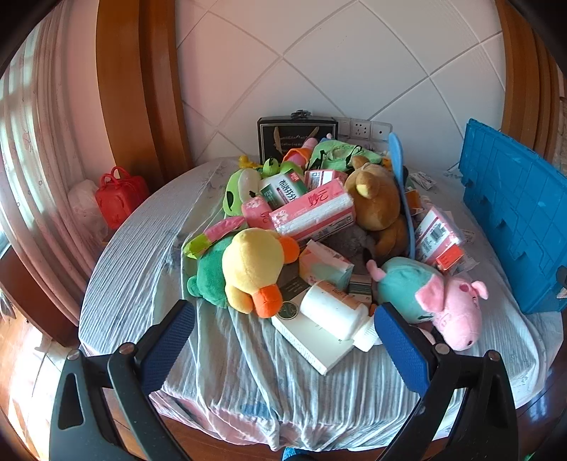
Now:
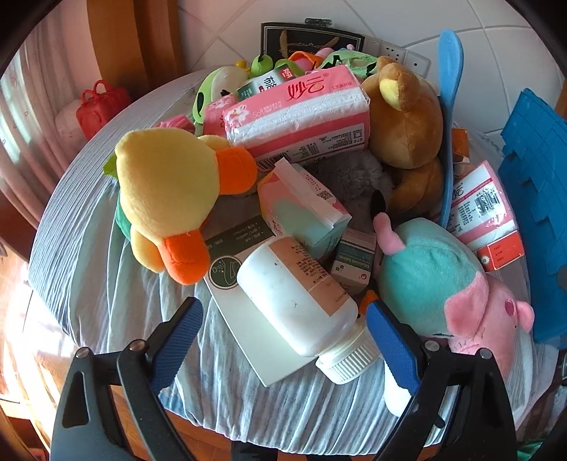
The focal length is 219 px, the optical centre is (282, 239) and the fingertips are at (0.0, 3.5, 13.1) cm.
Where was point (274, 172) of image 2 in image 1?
[307, 248]
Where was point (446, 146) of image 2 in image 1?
[404, 207]
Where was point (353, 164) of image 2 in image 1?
[348, 235]
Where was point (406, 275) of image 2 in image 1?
[389, 287]
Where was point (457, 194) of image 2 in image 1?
[418, 235]
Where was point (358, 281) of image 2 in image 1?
[364, 300]
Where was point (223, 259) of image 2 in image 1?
[284, 303]
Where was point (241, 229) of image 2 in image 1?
[289, 285]
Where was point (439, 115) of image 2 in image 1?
[394, 191]
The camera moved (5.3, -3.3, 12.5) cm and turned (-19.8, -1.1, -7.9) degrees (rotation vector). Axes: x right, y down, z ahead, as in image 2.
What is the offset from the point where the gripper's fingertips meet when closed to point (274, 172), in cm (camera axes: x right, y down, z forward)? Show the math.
Match in image 1: (307, 248)
Lens distortion: small
Corrected for the turn = (307, 248) rotated by (19.8, 1.1, 7.9) degrees = (316, 174)
Disparity in x = 316 - 274 = 42 px
Pixels from centre = 316 - 282 = 34 px
Depth = (focal length × move right - pixels from centre × move ahead) / disparity = (219 × 5.3 - 34 × 12.5) / 42 = (1160.7 - 425) / 42 = 735.7 / 42 = 17.5 cm
Right of the camera ≈ -0.7 cm
Down from the camera ≈ -5.5 cm
Offset = (right, down, depth) - fingertips = (-0.7, -5.5, 17.5) - (0.0, 3.5, 13.1) = (-0.7, -9.0, 4.4) cm
Between the fingers? no
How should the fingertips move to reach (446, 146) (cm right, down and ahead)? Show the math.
Match in image 1: (404, 207)
Lens distortion: too large to triangulate
Depth by eye ≈ 17.3 cm
Right of the camera ≈ 18.1 cm
Down from the camera ≈ -10.3 cm
Offset = (right, down, depth) - fingertips = (18.1, -10.3, 17.3) - (0.0, 3.5, 13.1) = (18.1, -13.8, 4.2) cm
Between the fingers? no
